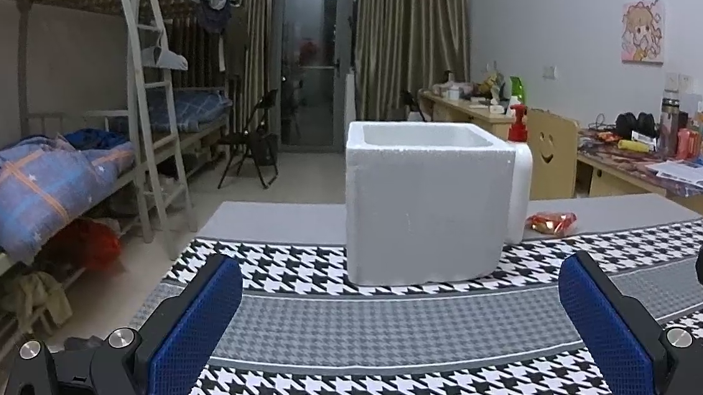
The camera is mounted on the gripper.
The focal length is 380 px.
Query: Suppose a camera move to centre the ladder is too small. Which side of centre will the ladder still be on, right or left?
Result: Left
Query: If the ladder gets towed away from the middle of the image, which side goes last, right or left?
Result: Right
